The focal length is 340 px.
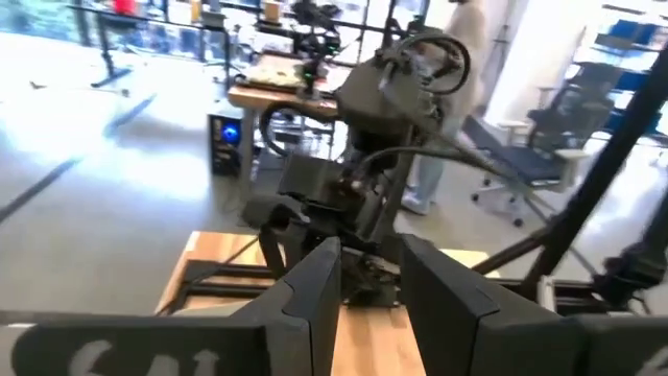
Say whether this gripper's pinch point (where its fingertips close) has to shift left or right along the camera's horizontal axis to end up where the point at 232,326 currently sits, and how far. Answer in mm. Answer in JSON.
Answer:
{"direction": "left", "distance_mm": 21}

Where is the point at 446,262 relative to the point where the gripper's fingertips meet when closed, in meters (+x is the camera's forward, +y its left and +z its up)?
(-0.027, -0.017, 0.001)

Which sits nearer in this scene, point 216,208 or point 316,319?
point 316,319

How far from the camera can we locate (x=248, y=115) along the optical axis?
1.84 m

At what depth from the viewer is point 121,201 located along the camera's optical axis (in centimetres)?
207.9

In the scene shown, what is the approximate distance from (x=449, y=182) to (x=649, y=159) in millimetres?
3137

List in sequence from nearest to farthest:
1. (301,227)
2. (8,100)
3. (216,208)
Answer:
(301,227)
(216,208)
(8,100)

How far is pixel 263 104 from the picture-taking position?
1.70m

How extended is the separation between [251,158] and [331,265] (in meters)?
1.99

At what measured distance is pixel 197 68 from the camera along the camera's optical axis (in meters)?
4.33

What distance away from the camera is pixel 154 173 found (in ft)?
7.81

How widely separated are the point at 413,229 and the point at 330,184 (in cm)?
220.5

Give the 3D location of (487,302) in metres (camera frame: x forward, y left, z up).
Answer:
(0.063, -0.028, -0.021)

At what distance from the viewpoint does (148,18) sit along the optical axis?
3.45 meters

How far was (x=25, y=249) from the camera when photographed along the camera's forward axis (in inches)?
65.54

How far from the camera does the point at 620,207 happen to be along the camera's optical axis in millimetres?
3211

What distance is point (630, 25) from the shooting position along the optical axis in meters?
3.31

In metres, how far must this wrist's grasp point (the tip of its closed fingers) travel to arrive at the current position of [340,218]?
0.18

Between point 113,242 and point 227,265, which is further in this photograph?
point 113,242

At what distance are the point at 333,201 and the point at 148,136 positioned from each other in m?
3.01

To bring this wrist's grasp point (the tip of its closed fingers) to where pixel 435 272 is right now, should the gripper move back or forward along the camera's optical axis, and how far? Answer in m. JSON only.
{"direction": "back", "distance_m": 0.032}

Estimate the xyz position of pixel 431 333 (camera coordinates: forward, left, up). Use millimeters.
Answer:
(80, -22, -34)

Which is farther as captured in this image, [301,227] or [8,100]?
[8,100]

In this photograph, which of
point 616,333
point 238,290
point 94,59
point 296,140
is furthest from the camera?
point 94,59

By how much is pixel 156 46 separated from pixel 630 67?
5.01 metres

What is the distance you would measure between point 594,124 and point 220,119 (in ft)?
10.22

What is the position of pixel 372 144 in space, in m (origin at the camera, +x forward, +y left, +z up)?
(0.297, -0.030, 0.041)
